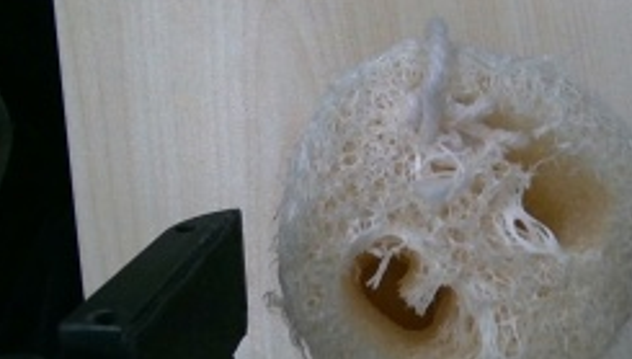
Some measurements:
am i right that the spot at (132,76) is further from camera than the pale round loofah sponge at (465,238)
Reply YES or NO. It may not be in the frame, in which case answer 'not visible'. YES
